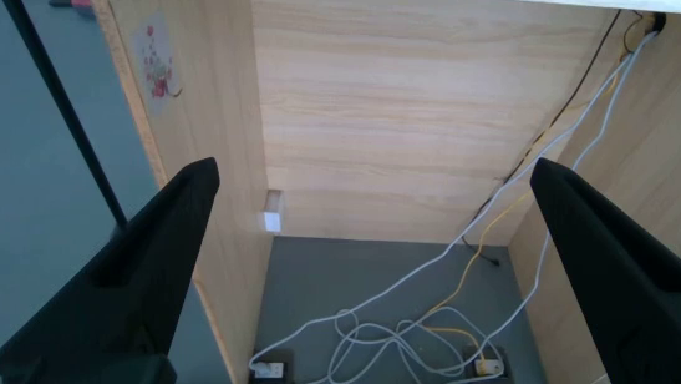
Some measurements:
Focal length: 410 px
depth from camera for the spot at pixel x=10, y=148
Report lengths in cm.

about 140.0 cm

Tell me the distance from the viewpoint to the spot at pixel x=283, y=297. Report lengths in cm.

about 112.3 cm

Is the camera more than 140 cm away from the spot at pixel x=377, y=383? Answer yes or no.

no

Let me know the depth of the spot at pixel x=503, y=84. Report lengths in cm.

about 87.6 cm

The spot at pixel x=270, y=378 — depth in cm?

about 99.8 cm

For this image, determine the depth of the spot at pixel x=283, y=177. Report lengths in cm.

about 107.2 cm

